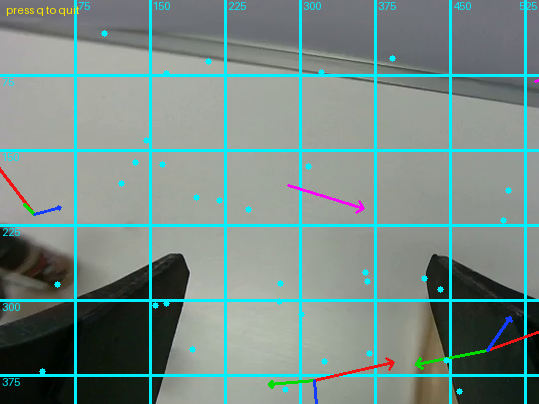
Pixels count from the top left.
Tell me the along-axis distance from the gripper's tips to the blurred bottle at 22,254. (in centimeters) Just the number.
13.7
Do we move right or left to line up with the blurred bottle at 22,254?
left
